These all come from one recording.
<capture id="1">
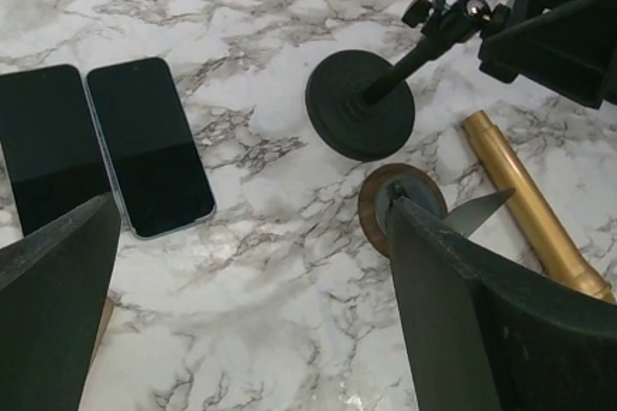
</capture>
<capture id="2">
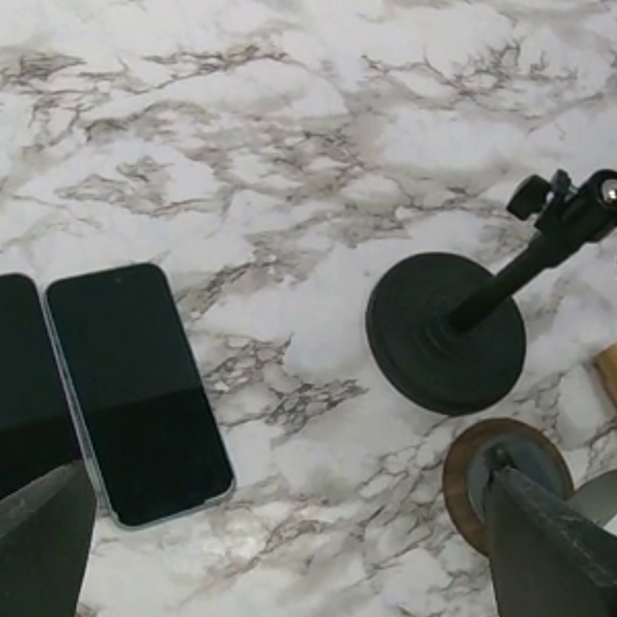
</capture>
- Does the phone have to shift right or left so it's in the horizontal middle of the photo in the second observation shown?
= right
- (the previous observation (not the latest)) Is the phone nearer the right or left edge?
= left
